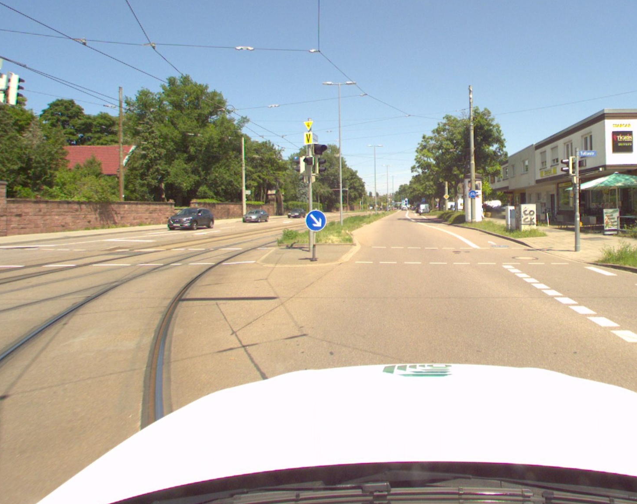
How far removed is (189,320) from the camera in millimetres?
6682

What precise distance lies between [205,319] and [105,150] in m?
81.2

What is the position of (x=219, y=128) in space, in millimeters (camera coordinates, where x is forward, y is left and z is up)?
(65751, 13840, 18194)

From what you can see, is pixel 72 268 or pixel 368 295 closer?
pixel 368 295

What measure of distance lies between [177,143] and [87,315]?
6091 centimetres

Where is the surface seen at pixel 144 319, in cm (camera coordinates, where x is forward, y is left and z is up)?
(697, 238, -90)

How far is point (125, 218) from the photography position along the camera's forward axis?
3601 cm

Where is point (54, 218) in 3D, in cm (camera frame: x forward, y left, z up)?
(2978, 1535, 226)

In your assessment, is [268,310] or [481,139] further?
[481,139]

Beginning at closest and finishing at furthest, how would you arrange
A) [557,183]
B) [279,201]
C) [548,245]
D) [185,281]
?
1. [185,281]
2. [548,245]
3. [557,183]
4. [279,201]

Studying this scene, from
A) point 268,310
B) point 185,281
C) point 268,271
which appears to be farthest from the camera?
point 268,271

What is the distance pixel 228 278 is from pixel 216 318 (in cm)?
385

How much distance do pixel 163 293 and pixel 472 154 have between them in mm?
27445

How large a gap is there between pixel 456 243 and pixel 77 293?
13080 millimetres

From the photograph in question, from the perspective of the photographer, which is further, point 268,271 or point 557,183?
point 557,183

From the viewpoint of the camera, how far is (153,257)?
640 inches

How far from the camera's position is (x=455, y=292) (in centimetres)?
761

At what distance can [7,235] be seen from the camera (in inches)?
1061

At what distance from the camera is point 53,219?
97.6 feet

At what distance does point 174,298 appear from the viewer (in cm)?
855

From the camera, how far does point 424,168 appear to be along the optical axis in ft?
158

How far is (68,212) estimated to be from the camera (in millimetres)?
30763

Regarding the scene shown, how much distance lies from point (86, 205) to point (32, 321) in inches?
1080
